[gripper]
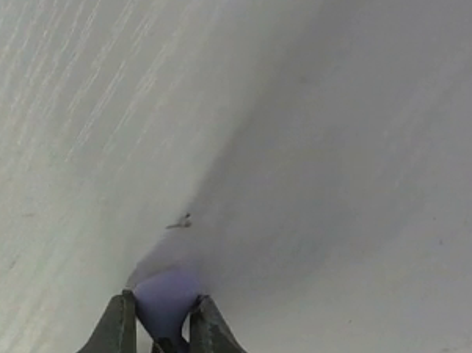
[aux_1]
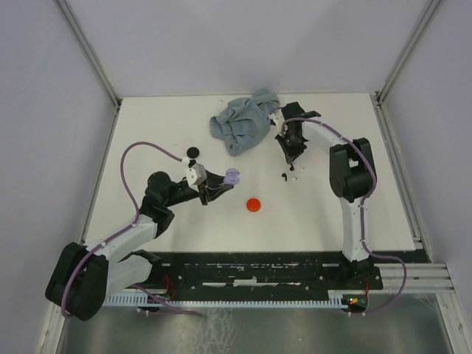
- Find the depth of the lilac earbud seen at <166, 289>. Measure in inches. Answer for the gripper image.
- Roughly 5.7 inches.
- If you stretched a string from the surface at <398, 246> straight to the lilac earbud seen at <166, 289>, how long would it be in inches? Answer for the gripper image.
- The distance is about 2.2 inches.
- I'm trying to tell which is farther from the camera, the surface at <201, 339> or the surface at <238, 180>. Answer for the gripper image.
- the surface at <238, 180>
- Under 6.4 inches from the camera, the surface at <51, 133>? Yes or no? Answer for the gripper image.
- yes
